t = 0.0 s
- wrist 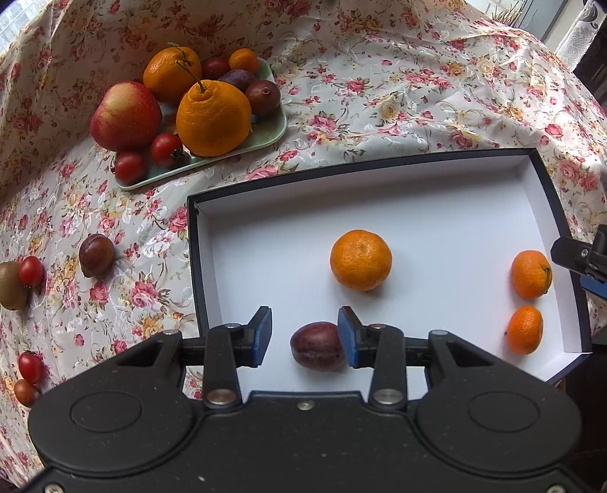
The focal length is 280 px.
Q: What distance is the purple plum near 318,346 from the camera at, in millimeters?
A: 172 millimetres
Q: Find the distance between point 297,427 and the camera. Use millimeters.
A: 51 millimetres
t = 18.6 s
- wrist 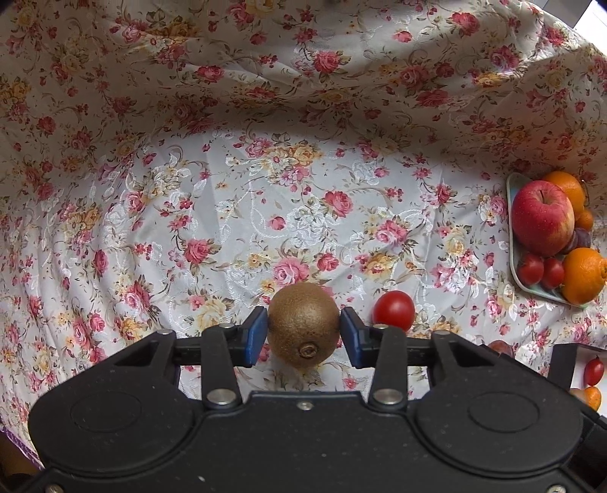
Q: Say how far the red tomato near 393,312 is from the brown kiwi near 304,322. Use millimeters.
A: 93 millimetres
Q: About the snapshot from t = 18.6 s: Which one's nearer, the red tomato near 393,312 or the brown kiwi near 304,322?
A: the brown kiwi
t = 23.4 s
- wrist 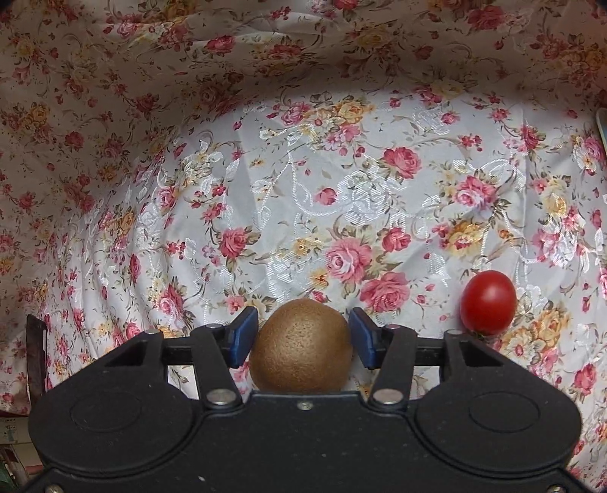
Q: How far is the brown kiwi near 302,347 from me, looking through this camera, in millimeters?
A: 120 millimetres
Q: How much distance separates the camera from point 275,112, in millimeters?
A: 217 millimetres
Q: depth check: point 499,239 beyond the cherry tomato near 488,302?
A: yes
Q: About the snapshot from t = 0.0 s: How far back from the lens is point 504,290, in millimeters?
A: 205 millimetres
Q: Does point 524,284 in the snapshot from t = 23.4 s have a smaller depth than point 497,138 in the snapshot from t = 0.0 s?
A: yes
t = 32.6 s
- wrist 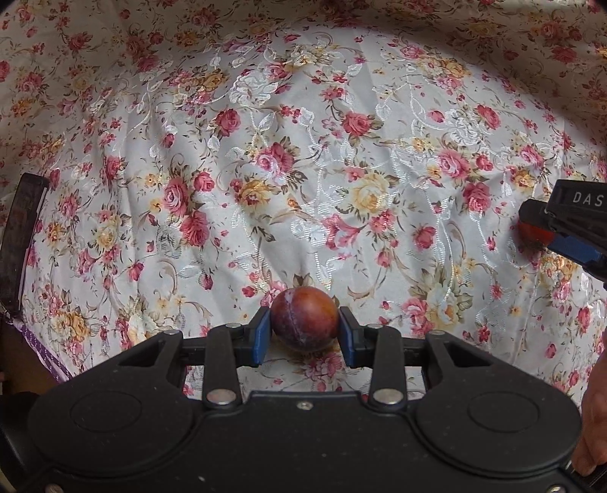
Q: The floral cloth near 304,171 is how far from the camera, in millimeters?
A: 192 millimetres
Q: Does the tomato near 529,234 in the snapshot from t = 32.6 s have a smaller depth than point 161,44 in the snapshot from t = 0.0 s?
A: yes
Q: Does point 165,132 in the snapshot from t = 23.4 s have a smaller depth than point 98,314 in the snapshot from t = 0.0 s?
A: no
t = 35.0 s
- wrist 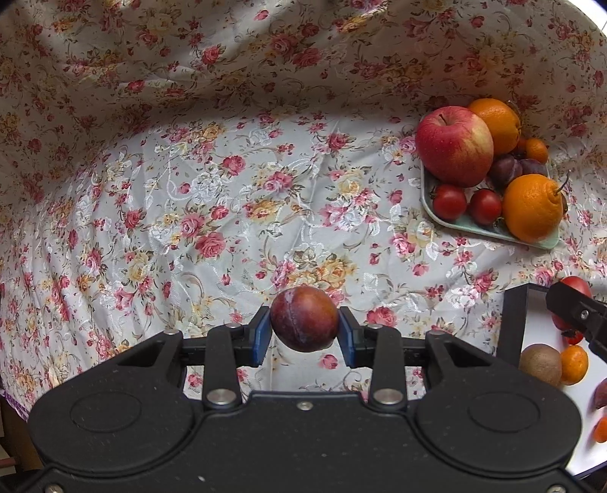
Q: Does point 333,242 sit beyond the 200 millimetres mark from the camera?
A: yes
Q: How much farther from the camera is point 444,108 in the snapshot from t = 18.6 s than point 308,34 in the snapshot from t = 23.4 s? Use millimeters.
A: 61 millimetres
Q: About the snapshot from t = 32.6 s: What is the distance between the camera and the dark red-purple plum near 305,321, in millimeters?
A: 130 millimetres
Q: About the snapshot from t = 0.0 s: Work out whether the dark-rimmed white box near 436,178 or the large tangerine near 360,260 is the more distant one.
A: the dark-rimmed white box
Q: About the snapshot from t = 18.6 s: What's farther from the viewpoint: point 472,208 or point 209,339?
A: point 472,208
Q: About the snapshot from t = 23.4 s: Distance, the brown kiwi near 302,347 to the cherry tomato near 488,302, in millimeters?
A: 95 millimetres
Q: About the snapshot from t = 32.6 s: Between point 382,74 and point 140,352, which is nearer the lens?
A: point 140,352
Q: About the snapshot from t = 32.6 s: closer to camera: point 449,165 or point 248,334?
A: point 248,334
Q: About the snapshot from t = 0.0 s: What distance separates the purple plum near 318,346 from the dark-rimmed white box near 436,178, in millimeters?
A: 176 millimetres
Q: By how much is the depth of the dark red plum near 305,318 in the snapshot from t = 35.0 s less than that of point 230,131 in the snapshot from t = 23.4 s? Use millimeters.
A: 99 millimetres
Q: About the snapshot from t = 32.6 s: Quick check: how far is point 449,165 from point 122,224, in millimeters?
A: 258 millimetres
